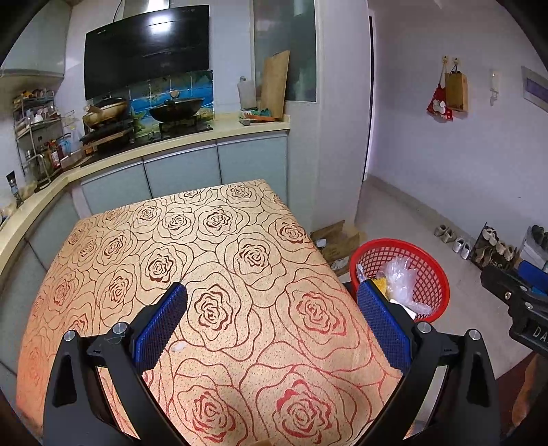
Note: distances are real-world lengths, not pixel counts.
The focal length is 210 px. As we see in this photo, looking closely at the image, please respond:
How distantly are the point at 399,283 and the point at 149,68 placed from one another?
1.563 m

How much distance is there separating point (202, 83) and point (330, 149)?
39.13 inches

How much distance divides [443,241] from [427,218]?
355 mm

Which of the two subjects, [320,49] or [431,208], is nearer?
[320,49]

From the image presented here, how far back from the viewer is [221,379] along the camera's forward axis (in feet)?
0.618

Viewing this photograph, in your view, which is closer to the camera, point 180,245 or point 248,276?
point 248,276

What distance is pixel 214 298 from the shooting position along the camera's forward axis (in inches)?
11.34

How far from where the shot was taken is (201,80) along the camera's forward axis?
112.6cm

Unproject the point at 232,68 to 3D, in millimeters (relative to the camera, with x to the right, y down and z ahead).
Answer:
(-276, -1093, 1153)

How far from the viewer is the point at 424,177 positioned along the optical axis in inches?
62.61

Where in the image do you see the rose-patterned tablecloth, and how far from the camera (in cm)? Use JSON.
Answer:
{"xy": [240, 240], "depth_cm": 39.7}

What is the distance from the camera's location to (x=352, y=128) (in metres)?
0.864

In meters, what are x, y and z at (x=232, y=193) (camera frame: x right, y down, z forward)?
(-0.109, -0.087, 0.565)

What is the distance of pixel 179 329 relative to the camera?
0.787 feet

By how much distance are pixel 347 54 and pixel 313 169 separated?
58.2 cm

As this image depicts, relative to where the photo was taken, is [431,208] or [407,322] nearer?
[407,322]

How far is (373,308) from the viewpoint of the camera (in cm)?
9.0

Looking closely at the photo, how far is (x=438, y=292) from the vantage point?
29.2 cm
